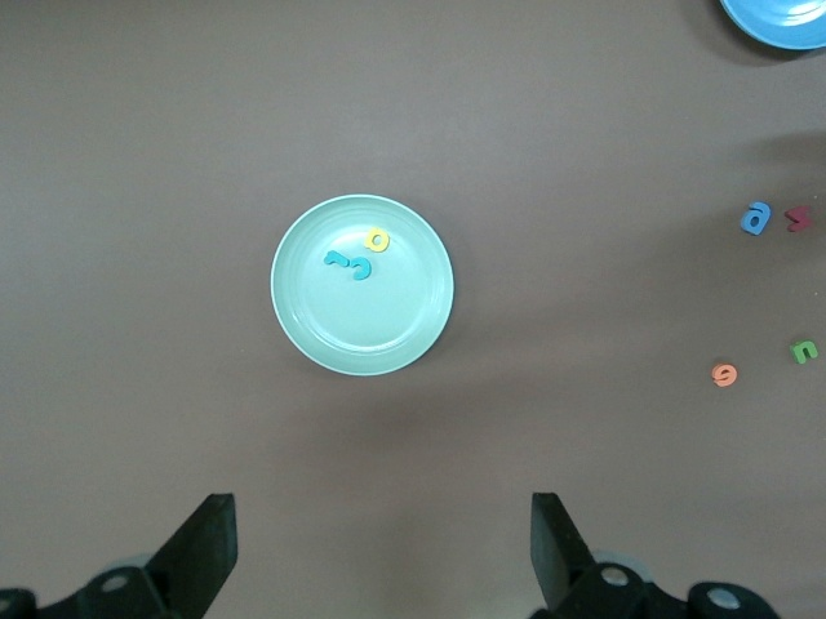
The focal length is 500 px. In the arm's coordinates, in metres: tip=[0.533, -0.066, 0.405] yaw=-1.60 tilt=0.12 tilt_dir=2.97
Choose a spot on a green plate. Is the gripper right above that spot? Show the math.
Green plate: pixel (359, 325)
Spot straight below the gripper: (413, 297)
Error right in the image ≈ -0.062 m
Error up in the image ≈ -0.031 m
Image right, in the arm's axes = (cos(yaw), sin(yaw)) = (cos(-1.60), sin(-1.60)) = (-0.029, -1.000)
Image up, in the arm's axes = (-sin(yaw), cos(yaw)) = (1.000, -0.029)
Move = error right · image right + error up · image up = -0.062 · (-0.029, -1.000) + (-0.031) · (1.000, -0.029) = (-0.029, 0.063) m
Target = tip + move = (0.533, -0.066) + (-0.029, 0.063) = (0.504, -0.003) m
Length of the move = √((-0.029)² + 0.063²) = 0.069 m
Lined up (within 0.02 m)? 0.069 ≥ 0.02, so no
